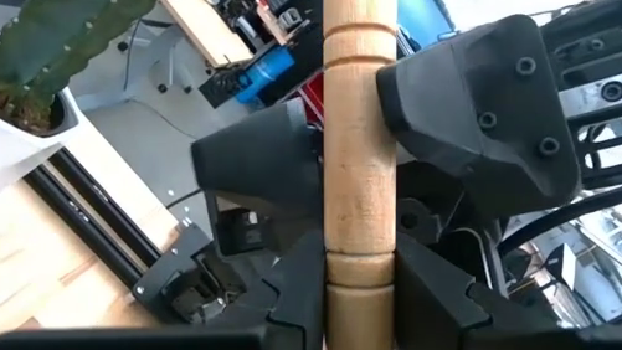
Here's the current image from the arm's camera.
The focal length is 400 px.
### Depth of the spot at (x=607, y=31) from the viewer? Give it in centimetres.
13.2

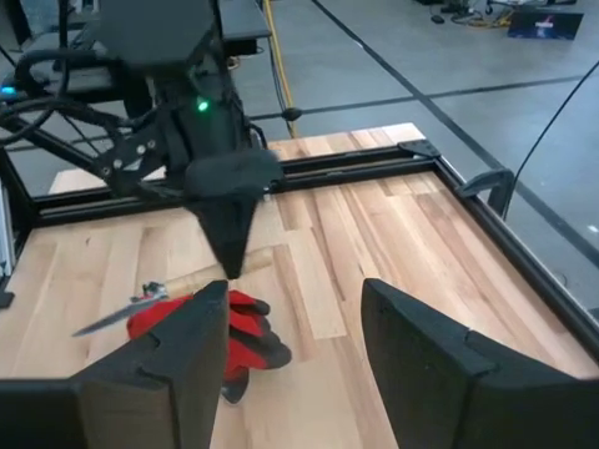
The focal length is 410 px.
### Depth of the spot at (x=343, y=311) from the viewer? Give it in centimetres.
52.6

